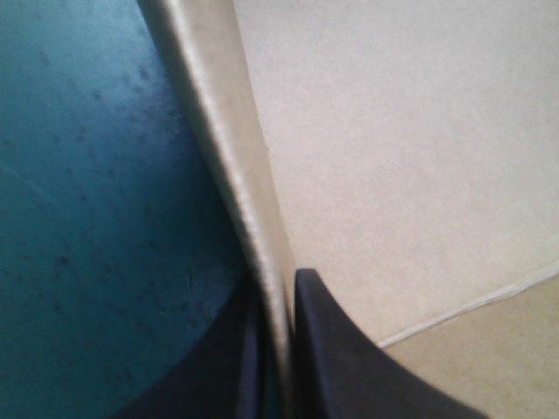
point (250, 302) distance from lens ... 10 centimetres
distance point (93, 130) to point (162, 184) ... 4 centimetres
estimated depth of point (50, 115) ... 18 centimetres
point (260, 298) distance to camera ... 10 centimetres
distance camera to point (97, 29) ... 18 centimetres
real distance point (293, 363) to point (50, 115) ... 14 centimetres
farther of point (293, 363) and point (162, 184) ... Point (162, 184)
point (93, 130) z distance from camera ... 18 centimetres
